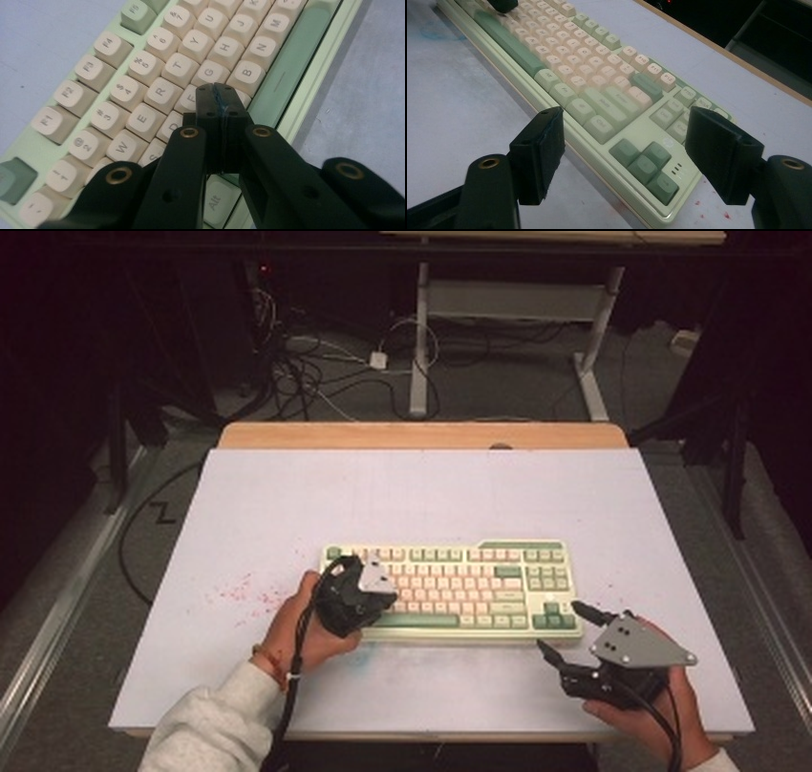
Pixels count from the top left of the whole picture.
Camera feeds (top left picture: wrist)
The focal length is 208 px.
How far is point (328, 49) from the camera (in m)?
0.125
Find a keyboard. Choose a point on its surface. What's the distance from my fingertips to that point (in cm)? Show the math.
Where the fingertips would meet: at (211, 105), depth ~ 10.8 cm
Keyboard: at (143, 61), depth ~ 12.3 cm
Ahead = object depth - fingertip depth = 12.3 - 10.8 = 1.5 cm
Right of the fingertips ~ -4.0 cm
Down from the fingertips ~ -2.7 cm
Total distance = sqrt(ahead**2 + right**2 + down**2) = sqrt(1.5**2 + (-4.0)**2 + (-2.7)**2) = 5.1 cm
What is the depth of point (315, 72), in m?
0.121
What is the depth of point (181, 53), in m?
0.128
